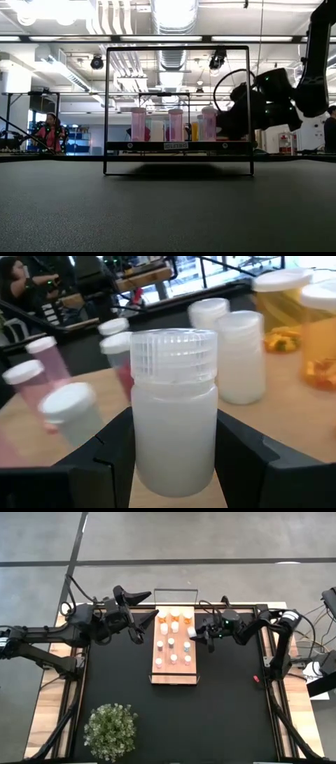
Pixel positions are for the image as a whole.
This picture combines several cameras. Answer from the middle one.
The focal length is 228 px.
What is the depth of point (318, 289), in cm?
14.0
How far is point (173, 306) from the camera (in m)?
0.55
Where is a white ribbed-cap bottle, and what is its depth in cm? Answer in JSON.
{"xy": [173, 417], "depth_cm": 8.2}
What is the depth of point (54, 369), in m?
0.25
